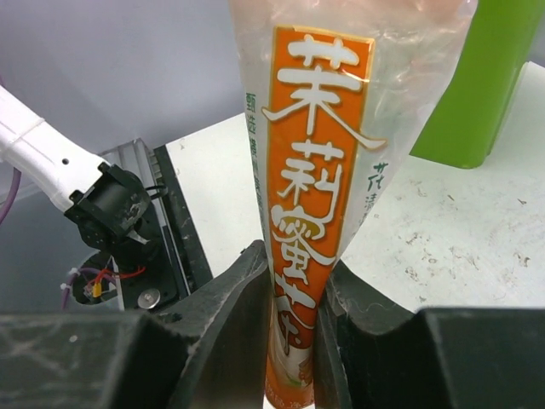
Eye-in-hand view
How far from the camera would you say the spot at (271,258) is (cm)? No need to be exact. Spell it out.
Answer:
ten centimetres
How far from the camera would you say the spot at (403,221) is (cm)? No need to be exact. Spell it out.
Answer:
fifty centimetres
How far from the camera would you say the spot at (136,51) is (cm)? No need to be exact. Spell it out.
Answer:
sixty-four centimetres
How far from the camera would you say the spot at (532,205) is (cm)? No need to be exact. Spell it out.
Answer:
forty-seven centimetres
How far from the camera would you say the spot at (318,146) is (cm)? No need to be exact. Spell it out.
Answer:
eight centimetres
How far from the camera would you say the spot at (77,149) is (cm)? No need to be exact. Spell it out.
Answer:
forty-three centimetres
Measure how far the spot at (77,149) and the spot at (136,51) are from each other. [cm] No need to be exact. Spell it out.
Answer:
twenty-nine centimetres
